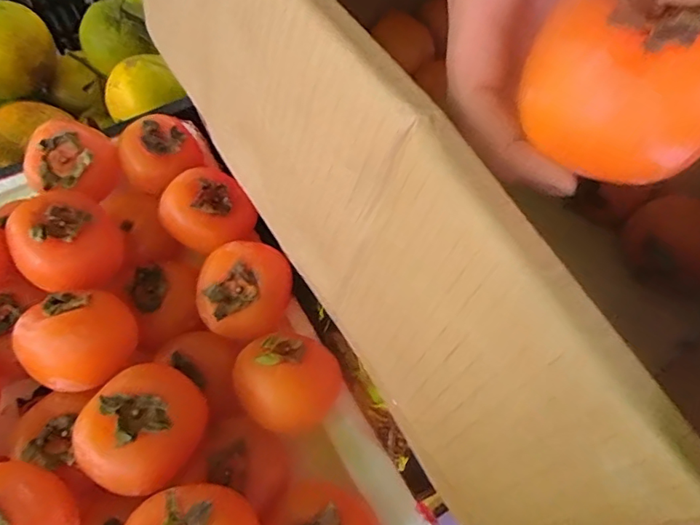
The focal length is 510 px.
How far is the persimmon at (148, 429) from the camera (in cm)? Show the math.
Edge pixels: (187, 377), (94, 482)
Physical size ≈ 8.3 cm
Apparent size = √((187 - 94)² + (482 - 377)²) = 140 px
Depth = focal length · physical size / apparent size = 510 · 8.3 / 140 = 30.2 cm
